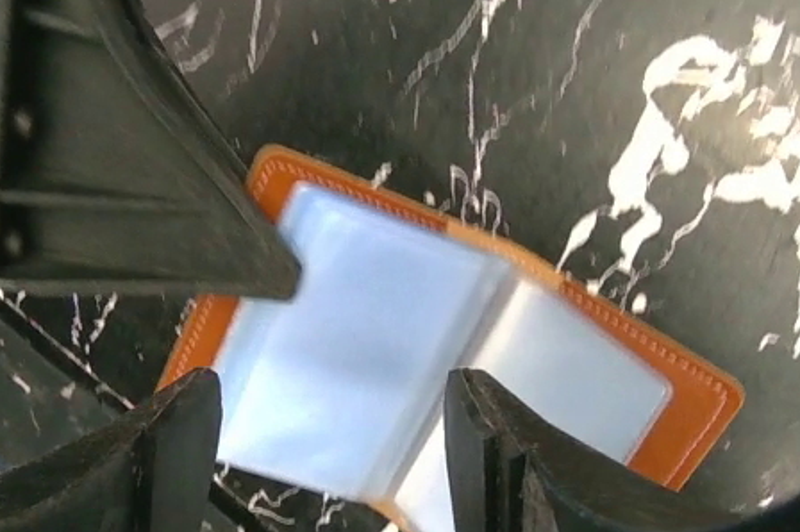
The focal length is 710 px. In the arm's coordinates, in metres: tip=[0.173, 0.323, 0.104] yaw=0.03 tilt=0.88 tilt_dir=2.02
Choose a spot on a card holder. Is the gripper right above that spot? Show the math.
Card holder: pixel (409, 295)
Spot straight below the gripper: (437, 336)
Gap right in the picture ≈ -0.006 m
Gap up in the picture ≈ 0.013 m
Picture right, in the arm's axes = (cos(yaw), sin(yaw)) = (cos(0.03), sin(0.03)) = (1.000, 0.030)
Picture up, in the arm's axes = (-sin(yaw), cos(yaw)) = (-0.030, 1.000)
Move = gap right × picture right + gap up × picture up = -0.006 × (1.000, 0.030) + 0.013 × (-0.030, 1.000) = (-0.006, 0.013) m
New position = tip + move = (0.173, 0.323) + (-0.006, 0.013) = (0.167, 0.336) m
Distance to move = √((-0.006)² + 0.013²) = 0.014 m
Lined up (within 0.02 m)? 0.014 < 0.02, so yes
